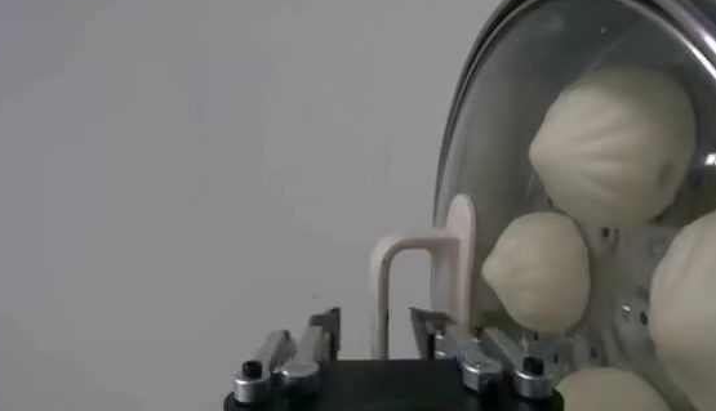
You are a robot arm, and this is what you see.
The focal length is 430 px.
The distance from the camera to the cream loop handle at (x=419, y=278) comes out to 524mm.
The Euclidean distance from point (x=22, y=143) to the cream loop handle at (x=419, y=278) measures 496mm.
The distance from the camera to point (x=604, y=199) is 189mm.
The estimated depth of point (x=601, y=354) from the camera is 237mm.
